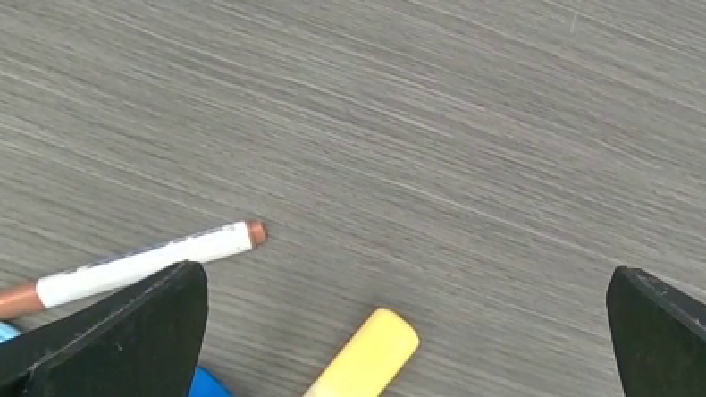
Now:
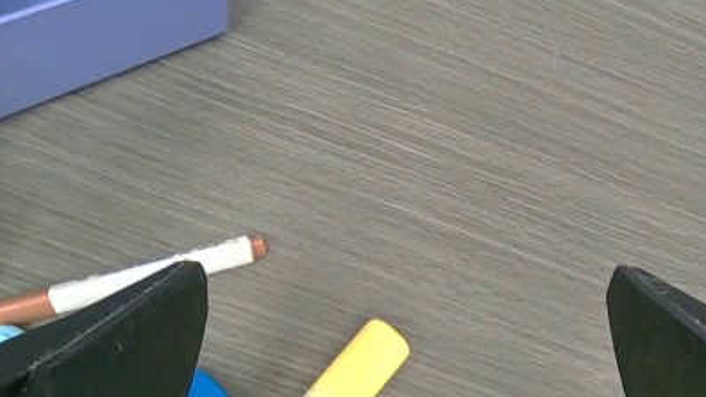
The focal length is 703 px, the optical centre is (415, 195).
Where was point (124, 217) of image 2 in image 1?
[114, 203]
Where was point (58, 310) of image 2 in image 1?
[47, 304]
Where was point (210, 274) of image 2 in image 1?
[207, 266]
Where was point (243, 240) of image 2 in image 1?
[241, 226]
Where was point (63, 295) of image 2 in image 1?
[52, 288]
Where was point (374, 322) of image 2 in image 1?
[381, 311]
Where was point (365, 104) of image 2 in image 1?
[369, 76]
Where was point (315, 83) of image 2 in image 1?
[315, 53]
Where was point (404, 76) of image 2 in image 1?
[411, 43]
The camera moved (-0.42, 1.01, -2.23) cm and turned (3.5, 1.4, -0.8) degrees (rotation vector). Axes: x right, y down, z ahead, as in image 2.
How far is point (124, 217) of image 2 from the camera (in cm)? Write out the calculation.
Same point in image 1: (114, 203)
Lens distortion: small
Corrected for the turn = (114, 203) rotated by (-3.5, -1.4, 0.8) degrees = (92, 242)
Parallax in x = 92 - 124 = -32 px
Pixels from centre = 92 - 415 = -323 px
Depth = (focal length * move right - pixels from centre * move ahead) / parallax = (703 * (-0.42) - (-323) * (-2.23)) / (-32) = (-295.26 - 720.29) / (-32) = -1015.55 / (-32) = 31.7 cm
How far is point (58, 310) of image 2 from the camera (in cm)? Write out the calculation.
Same point in image 1: (47, 304)
Lens distortion: small
Corrected for the turn = (47, 304) rotated by (-3.5, -1.4, 0.8) degrees = (19, 345)
Parallax in x = 19 - 58 = -39 px
Pixels from centre = 19 - 415 = -396 px
Depth = (focal length * move right - pixels from centre * move ahead) / parallax = (703 * (-0.42) - (-396) * (-2.23)) / (-39) = (-295.26 - 883.08) / (-39) = -1178.34 / (-39) = 30.2 cm
